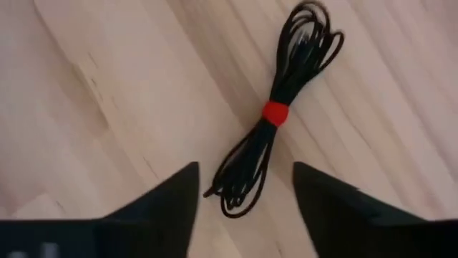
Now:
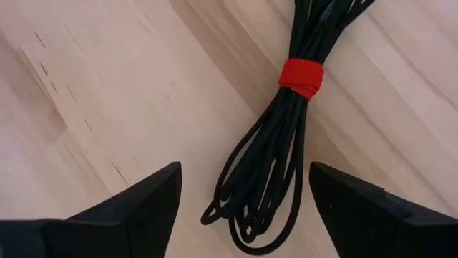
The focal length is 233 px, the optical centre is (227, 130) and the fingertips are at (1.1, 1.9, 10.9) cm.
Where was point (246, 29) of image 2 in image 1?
[240, 65]
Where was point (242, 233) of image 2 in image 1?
[228, 207]
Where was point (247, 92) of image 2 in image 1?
[236, 109]
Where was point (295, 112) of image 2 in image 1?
[268, 134]
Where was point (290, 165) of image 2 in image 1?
[260, 167]
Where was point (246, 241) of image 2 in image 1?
[228, 209]
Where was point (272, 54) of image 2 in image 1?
[255, 85]
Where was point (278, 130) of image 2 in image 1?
[255, 145]
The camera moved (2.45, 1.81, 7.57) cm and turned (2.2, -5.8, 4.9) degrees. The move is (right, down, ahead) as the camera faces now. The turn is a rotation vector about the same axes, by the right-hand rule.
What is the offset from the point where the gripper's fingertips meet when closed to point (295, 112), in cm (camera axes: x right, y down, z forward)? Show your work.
Match in image 1: (268, 134)
Lens distortion: small
Without the rotation = (268, 134) rotated by (-2.2, 5.8, -4.9) degrees = (293, 139)
Shift in y = 139 − 112 = 27 px
Pixels from centre = 139 − 130 = 9 px
Depth = (focal length × move down − pixels from centre × move ahead) ÷ shift = (233 × 1.81 − 9 × 7.57) ÷ 27 = (421.73 − 68.13) ÷ 27 = 353.6 ÷ 27 = 13.1 cm
Right of the camera = (x − centre x) × depth ÷ focal length = (295 − 227) × 13.1 ÷ 233 = 3.8 cm
Down from the camera = (y − centre y) × depth ÷ focal length = (112 − 130) × 13.1 ÷ 233 = -1.0 cm
Offset = (right, down, depth) − fingertips = (3.8, -1.0, 13.1) − (1.1, 1.9, 10.9) = (2.7, -2.9, 2.2) cm
Would the fingertips close on that exact spot? no
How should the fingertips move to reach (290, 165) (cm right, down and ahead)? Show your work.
Match in image 1: (260, 167)
Lens distortion: small
Without the rotation = (260, 167) rotated by (-2.2, 5.8, -4.9) degrees = (288, 173)
Shift in y = 173 − 165 = 8 px, too small to triangulate
Depth by eye ≈ 13.8 cm
Right of the camera = (x − centre x) × depth ÷ focal length = (290 − 227) × 13.8 ÷ 233 = 3.7 cm
Down from the camera = (y − centre y) × depth ÷ focal length = (165 − 130) × 13.8 ÷ 233 = 2.1 cm
Offset = (right, down, depth) − fingertips = (3.7, 2.1, 13.8) − (1.1, 1.9, 10.9) = (2.6, 0.2, 2.9) cm
Would the fingertips close on that exact spot? no
